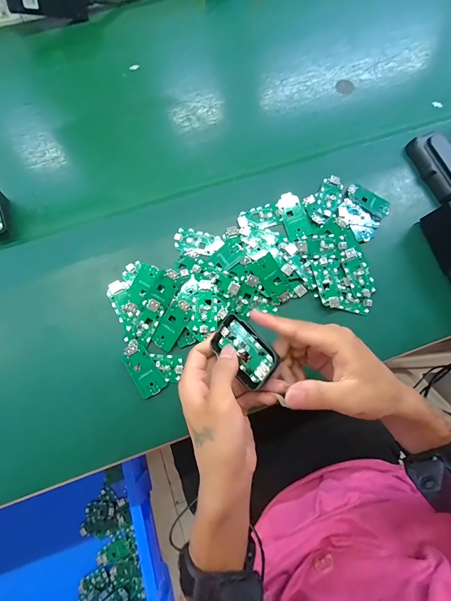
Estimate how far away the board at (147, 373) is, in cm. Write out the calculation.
Edge pixels: (127, 345), (158, 393)
True span ≈ 6.9 cm
Apparent span = √((158 - 127)² + (393 - 345)²) = 57 px
Focal length ≈ 300 px
Distance = focal length × true span / apparent span = 300 × 6.9 / 57 = 36.3 cm
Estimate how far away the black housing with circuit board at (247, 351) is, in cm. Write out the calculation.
Edge pixels: (218, 328), (270, 378)
True span ≈ 6.7 cm
Apparent span = √((270 - 218)² + (378 - 328)²) = 72 px
Distance = focal length × true span / apparent span = 300 × 6.7 / 72 = 27.9 cm
